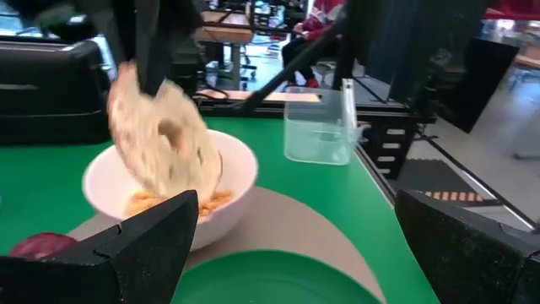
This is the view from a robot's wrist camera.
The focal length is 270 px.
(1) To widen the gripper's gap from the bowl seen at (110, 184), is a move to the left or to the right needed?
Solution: Right
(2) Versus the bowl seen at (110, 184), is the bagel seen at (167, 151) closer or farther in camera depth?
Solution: Closer
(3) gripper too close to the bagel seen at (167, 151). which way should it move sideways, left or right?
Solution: Right
